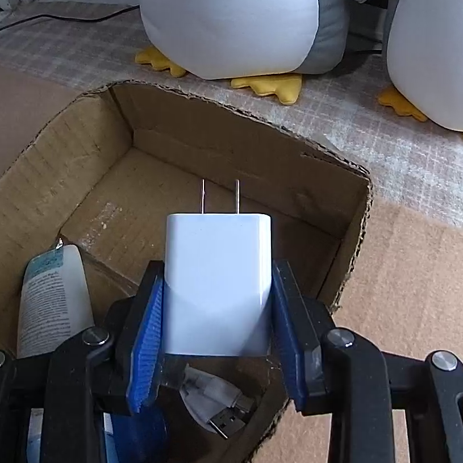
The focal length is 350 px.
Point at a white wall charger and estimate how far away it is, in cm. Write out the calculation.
Position in the image: (219, 286)
Opposite edges: (164, 267), (270, 269)
Size in the image = √((270 - 164)² + (269 - 267)²) = 106 px
Real size ≈ 3.3 cm
Depth = focal length × real size / size in the image = 350 × 3.3 / 106 = 10.9 cm
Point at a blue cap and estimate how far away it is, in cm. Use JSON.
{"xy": [144, 442], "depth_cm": 12.2}
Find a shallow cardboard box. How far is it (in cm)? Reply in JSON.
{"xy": [250, 149], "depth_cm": 18.0}
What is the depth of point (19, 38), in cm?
39.2
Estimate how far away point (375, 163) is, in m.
0.22
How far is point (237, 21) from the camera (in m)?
0.21
